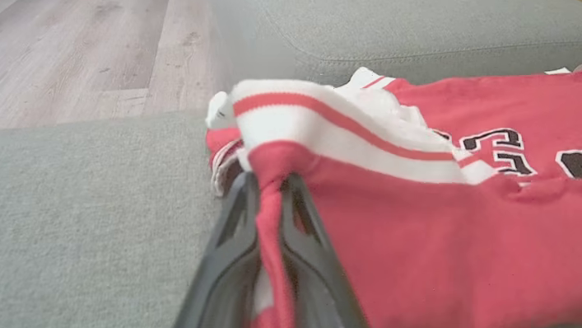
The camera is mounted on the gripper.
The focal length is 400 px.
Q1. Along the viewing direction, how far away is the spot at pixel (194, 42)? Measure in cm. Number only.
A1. 140.1

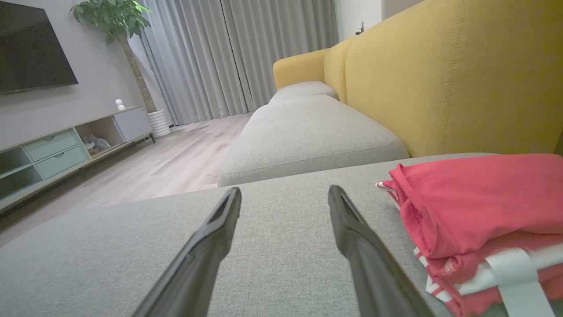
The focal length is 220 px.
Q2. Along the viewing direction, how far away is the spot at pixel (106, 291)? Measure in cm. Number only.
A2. 23.8

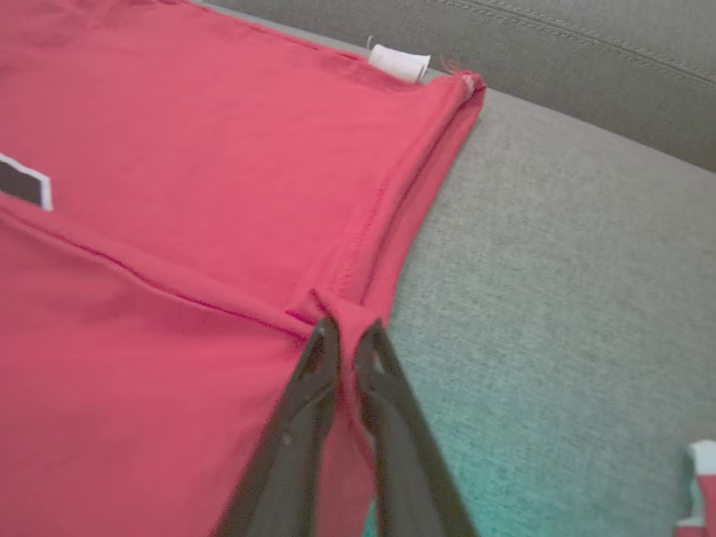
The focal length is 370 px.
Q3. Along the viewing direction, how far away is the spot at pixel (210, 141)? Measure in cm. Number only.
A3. 15.3

